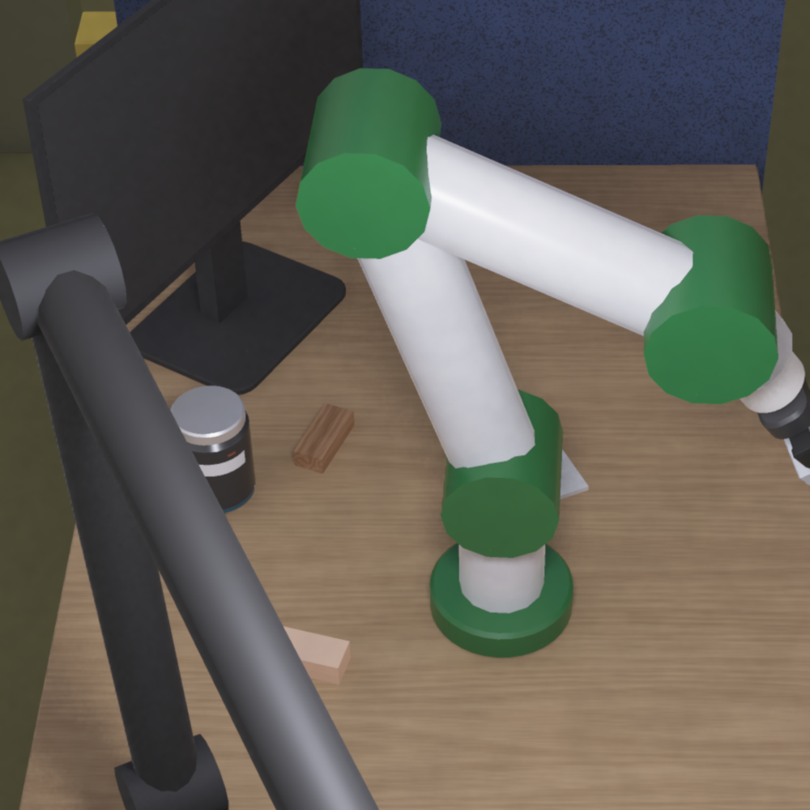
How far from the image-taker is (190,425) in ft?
6.569

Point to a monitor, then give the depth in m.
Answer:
(195, 167), 2.093 m

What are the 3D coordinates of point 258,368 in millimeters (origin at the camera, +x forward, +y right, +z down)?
(2217, -160, -40)

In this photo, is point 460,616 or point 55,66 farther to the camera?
point 55,66

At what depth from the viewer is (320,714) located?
1.183 m

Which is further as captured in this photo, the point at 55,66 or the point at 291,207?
the point at 55,66

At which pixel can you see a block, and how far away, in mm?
(321, 654), 1903 mm

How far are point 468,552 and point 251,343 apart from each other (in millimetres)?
473

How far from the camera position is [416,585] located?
1.996 metres

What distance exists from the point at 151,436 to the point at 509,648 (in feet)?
2.304

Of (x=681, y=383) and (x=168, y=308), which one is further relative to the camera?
(x=168, y=308)

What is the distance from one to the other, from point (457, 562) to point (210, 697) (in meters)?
0.271

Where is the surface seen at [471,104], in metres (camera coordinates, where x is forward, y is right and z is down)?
(2.429, 0.080, -0.359)

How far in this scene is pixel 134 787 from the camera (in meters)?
1.666

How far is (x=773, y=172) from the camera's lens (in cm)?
395.4

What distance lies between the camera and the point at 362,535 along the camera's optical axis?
2.046 metres

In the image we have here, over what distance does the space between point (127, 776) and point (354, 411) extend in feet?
2.004

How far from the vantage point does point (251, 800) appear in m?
1.815

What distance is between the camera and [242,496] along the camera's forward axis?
2.063 meters
